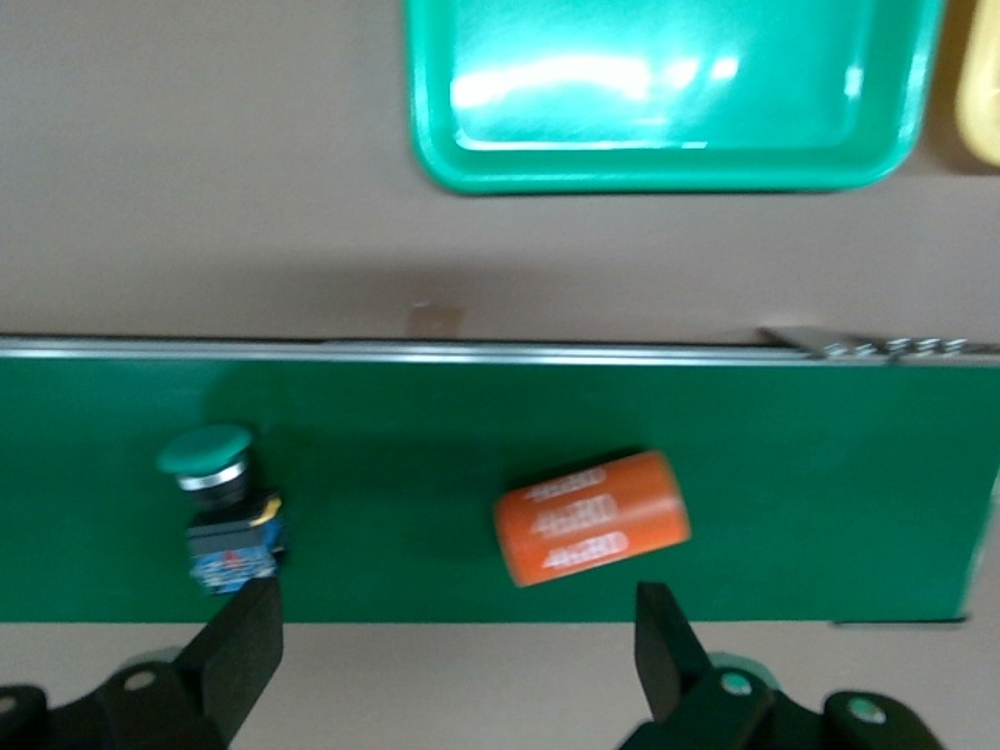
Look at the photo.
Q1. Stitching this image onto the left end of a panorama, would the green button @ (x=219, y=499) sit nearer the stitch line than the far edge?
Options: yes | no
A1. no

Q2. Which direction, right or left as seen in the image, should the orange cylinder @ (x=592, y=517) be nudged to get it closer to the green button @ (x=219, y=499)?
Options: right | left
A2. left

